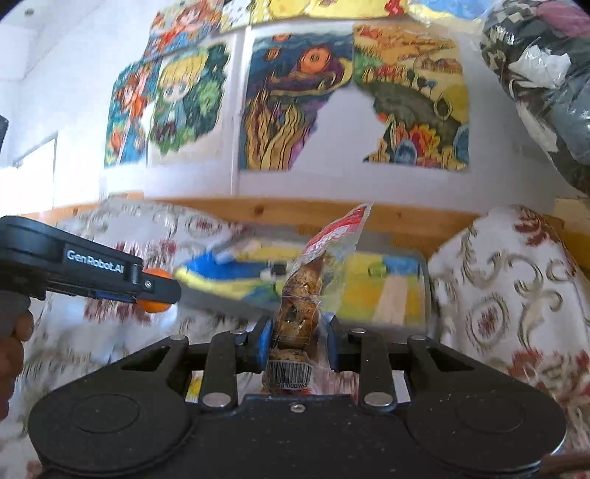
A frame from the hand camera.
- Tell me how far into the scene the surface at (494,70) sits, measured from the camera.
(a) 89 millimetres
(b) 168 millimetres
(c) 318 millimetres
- c
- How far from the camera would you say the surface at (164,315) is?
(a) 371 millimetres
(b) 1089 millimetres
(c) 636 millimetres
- a
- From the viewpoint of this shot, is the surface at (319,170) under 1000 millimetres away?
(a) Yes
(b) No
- a
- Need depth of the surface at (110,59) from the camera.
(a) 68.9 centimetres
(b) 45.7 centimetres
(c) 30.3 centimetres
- a
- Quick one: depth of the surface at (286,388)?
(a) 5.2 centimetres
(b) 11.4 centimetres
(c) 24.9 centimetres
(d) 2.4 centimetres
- b
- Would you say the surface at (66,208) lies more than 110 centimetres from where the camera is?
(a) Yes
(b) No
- b
